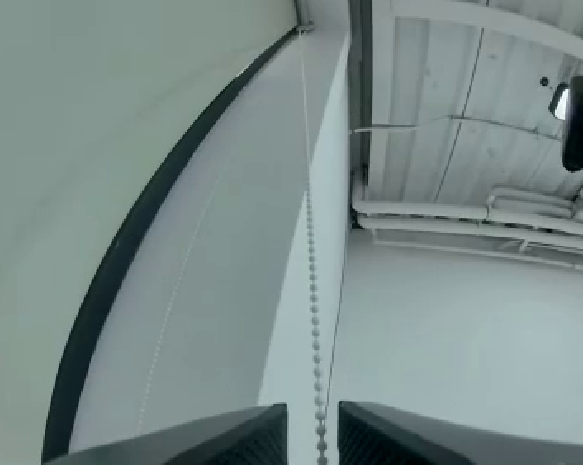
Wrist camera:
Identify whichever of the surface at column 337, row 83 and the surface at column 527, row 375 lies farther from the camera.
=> The surface at column 527, row 375.
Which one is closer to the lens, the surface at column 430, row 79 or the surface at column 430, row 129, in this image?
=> The surface at column 430, row 79.
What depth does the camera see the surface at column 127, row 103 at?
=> Approx. 0.32 meters.
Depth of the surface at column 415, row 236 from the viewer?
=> Approx. 1.87 meters.
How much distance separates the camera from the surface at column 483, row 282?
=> Approx. 1.59 meters.
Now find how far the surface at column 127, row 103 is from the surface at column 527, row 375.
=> Approx. 2.34 meters.
